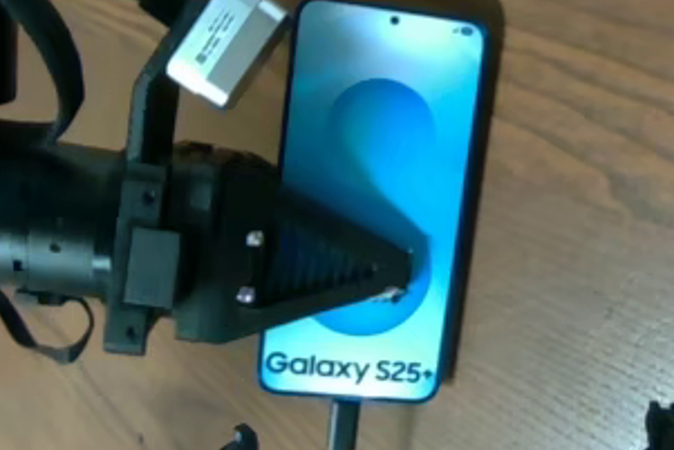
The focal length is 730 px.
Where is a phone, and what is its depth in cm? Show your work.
Location: (384, 124)
Endpoints: (353, 396), (397, 9)
Size in pixels = √((397 − 353)² + (396 − 9)²) = 389 px
True size ≈ 15.3 cm
Depth = focal length × true size ÷ size in pixels = 730 × 15.3 ÷ 389 = 28.7 cm
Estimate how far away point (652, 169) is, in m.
0.249
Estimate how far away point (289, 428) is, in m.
0.380
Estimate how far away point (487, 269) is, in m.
0.294
